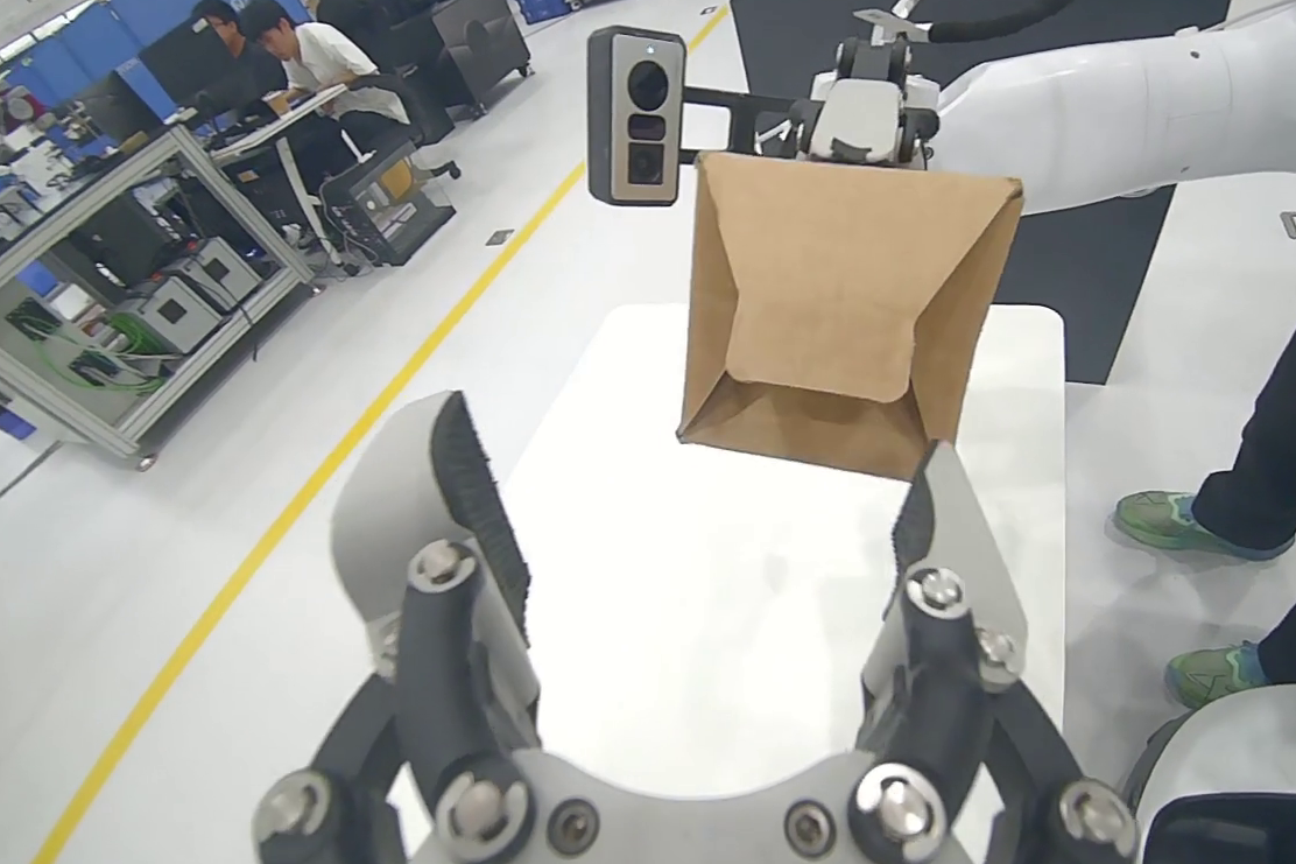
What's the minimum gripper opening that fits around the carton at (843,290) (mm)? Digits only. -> 78
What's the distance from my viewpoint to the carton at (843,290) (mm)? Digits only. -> 137
